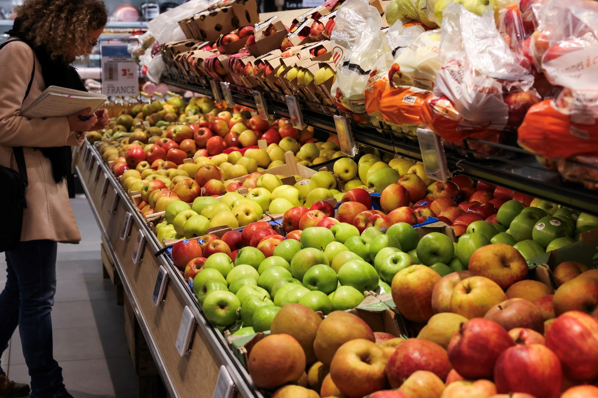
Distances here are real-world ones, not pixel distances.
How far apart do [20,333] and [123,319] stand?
1.50m

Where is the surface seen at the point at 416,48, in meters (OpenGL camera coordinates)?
(0.30, 0.39, -1.74)

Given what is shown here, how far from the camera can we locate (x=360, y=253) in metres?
2.02

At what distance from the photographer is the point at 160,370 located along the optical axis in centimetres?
224

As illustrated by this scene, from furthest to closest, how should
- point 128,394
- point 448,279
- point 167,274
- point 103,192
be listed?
1. point 103,192
2. point 128,394
3. point 167,274
4. point 448,279

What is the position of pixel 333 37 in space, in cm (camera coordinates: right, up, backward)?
(12, 58, -241)

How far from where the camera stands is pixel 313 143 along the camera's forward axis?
357 cm

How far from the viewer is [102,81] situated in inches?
224

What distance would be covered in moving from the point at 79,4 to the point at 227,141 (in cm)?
137

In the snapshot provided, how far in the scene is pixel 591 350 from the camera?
3.49 feet

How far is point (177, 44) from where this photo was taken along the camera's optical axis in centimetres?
486

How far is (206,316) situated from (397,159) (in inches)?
51.5

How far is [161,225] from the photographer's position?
282 cm

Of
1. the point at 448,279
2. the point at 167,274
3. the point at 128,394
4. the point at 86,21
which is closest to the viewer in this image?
the point at 448,279

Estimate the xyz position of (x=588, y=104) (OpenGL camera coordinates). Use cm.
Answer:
(45, 15, -105)

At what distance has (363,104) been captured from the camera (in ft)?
6.76

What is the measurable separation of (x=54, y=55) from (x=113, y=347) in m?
1.89

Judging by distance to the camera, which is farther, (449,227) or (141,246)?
(141,246)

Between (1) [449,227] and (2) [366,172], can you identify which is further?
(2) [366,172]

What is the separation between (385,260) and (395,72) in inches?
20.4

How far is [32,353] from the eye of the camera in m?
2.96

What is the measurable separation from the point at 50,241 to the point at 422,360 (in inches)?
81.9

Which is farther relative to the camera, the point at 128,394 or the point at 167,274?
the point at 128,394
